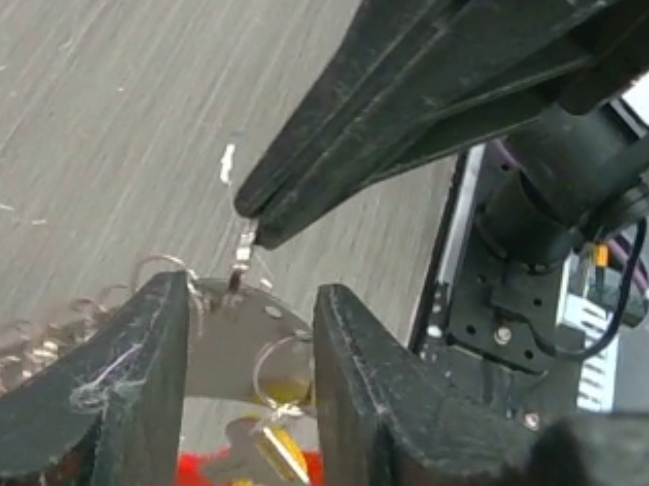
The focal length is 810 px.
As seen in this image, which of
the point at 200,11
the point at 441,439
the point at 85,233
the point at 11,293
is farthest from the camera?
the point at 200,11

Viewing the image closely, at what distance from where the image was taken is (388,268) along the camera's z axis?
1.755 feet

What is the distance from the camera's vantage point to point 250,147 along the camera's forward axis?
55.2 cm

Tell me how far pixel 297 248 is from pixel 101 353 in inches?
16.52

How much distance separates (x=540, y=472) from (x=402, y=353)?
0.07 meters

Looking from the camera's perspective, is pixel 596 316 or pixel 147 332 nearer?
pixel 147 332

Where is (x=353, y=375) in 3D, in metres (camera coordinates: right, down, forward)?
(0.003, 0.016, 0.099)

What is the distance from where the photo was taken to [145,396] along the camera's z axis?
0.306 feet

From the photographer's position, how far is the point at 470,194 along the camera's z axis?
1.902 ft

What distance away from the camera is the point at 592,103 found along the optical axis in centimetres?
19.1

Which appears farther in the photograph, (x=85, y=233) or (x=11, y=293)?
(x=85, y=233)

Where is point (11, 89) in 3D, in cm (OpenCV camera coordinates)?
(-20.9, -10.2, 51.9)

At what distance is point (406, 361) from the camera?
0.342ft

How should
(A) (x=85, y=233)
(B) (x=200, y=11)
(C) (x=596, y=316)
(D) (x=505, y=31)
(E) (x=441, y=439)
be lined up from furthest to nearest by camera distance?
(B) (x=200, y=11) > (C) (x=596, y=316) > (A) (x=85, y=233) > (D) (x=505, y=31) > (E) (x=441, y=439)

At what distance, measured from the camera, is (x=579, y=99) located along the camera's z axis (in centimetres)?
19.1

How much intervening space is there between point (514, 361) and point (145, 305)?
1.387ft

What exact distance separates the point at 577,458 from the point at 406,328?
484mm

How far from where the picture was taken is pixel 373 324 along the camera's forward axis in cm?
12.0

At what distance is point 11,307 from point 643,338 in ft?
1.35

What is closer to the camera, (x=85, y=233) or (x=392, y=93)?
(x=392, y=93)

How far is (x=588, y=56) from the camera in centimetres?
17.2

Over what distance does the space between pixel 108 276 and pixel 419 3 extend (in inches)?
14.50

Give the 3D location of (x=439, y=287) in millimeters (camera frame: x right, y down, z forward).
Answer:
(74, 28, 537)
